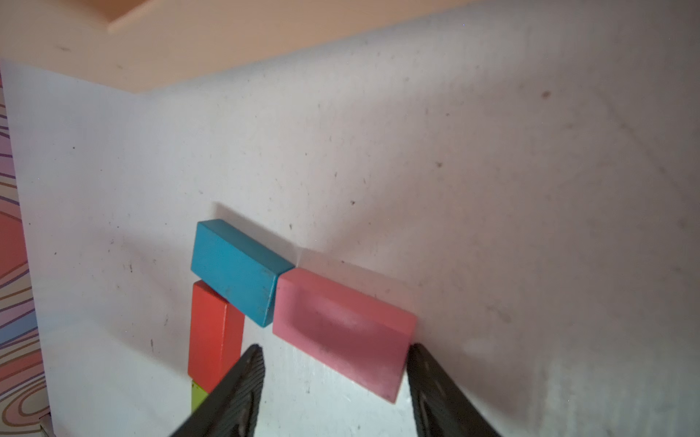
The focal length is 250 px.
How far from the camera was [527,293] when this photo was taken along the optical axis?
0.084 metres

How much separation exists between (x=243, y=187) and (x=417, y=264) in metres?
0.098

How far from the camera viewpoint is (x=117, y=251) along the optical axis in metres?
0.210

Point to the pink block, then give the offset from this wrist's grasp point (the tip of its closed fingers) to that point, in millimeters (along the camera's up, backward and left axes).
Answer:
(340, 326), offset (9, -6, 0)

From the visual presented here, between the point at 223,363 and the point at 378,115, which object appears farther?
the point at 223,363

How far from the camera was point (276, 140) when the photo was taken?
121mm

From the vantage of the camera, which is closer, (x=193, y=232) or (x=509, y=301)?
(x=509, y=301)

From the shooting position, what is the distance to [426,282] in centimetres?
9.8

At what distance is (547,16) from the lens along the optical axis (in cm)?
7.3

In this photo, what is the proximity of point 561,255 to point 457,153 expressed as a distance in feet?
0.147

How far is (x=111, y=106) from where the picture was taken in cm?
19.0

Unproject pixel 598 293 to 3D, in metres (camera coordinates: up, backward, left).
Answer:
(-0.022, -0.075, -0.080)

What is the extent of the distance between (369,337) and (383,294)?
0.019 meters

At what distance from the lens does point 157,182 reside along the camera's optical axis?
17.1 centimetres

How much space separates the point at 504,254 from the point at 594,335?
33 millimetres

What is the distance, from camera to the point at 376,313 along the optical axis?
0.324ft

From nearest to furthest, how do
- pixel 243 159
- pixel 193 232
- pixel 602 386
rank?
pixel 602 386, pixel 243 159, pixel 193 232

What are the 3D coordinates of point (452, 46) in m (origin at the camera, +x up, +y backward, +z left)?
(0.055, -0.084, -0.039)
